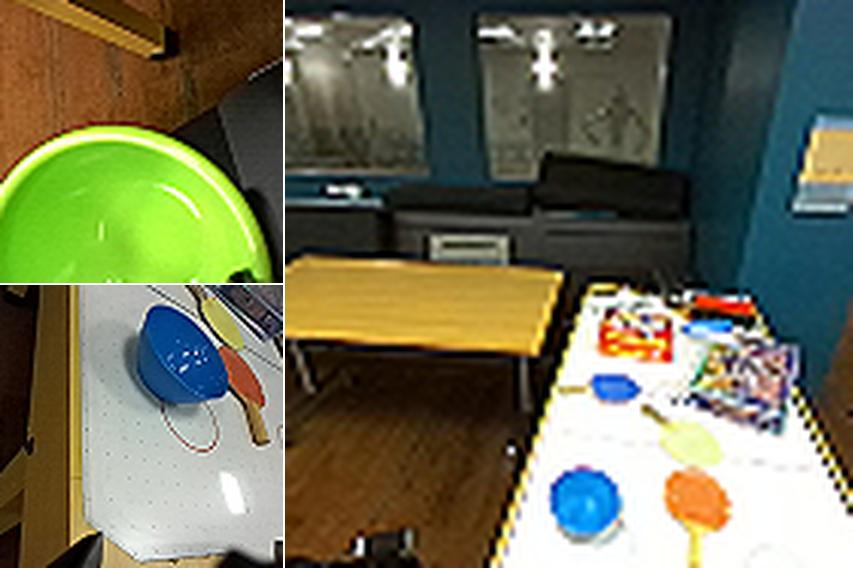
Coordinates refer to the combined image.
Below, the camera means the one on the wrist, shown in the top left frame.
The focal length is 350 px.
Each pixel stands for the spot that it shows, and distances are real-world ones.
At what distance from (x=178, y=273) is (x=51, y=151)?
7.8 cm

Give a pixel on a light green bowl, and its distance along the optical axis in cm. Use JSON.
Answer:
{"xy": [120, 216], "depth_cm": 16.9}

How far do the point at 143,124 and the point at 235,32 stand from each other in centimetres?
39.3

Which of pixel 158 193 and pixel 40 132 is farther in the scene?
pixel 40 132

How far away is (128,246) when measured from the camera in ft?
0.56

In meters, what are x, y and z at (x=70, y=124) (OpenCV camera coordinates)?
(-0.248, -0.063, 1.318)

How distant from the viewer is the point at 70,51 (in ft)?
4.44

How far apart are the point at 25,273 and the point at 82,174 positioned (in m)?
0.05

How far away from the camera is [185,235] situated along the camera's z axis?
16.0 cm

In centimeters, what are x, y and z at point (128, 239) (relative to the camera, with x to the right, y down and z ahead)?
(-0.6, 4.7, 17.0)

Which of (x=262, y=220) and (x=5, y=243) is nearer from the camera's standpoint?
(x=5, y=243)

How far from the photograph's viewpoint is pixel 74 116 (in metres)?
1.31

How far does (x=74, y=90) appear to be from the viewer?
1.32 meters

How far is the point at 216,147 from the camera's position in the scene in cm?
63.1

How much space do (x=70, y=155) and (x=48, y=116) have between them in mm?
1309

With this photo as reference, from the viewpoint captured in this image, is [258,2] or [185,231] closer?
[185,231]

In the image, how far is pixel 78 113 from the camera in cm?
129.8

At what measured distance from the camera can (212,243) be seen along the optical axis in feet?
0.51
